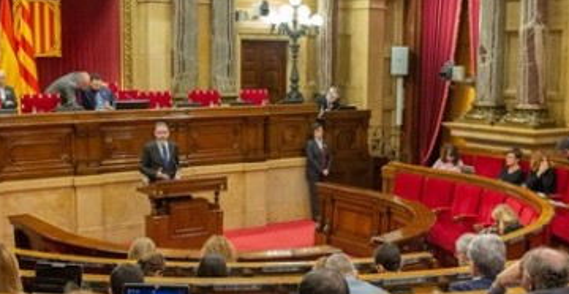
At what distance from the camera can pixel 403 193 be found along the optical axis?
9885 mm

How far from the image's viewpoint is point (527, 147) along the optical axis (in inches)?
427

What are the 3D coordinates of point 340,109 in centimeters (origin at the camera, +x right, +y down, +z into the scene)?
(71, -47, 1230)

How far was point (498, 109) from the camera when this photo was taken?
37.4 feet

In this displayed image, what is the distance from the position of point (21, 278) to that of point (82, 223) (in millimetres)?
5073

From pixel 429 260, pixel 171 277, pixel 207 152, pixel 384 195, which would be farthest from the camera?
pixel 207 152

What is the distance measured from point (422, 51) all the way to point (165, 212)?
19.9 ft

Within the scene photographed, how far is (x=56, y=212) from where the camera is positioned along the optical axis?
9.78 meters

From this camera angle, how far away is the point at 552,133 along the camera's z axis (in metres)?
10.8

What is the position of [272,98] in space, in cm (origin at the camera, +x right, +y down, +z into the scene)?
(-17, -69, 1410)

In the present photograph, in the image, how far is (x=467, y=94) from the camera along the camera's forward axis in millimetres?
13722

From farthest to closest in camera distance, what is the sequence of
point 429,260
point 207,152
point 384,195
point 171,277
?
point 207,152, point 384,195, point 429,260, point 171,277

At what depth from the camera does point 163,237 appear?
9231mm

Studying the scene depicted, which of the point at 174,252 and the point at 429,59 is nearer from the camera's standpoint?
the point at 174,252

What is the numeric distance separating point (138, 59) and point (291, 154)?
2658 millimetres

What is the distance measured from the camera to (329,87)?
13560 mm

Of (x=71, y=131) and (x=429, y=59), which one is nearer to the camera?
(x=71, y=131)

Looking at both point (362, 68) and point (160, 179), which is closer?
point (160, 179)

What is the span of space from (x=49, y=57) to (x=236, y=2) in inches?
107

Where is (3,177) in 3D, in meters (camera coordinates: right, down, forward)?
(-2.71, 0.30, 9.40)

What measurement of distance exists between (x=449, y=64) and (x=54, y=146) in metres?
5.86

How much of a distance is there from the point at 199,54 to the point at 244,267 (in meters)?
7.58

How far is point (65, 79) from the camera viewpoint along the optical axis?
37.6 ft
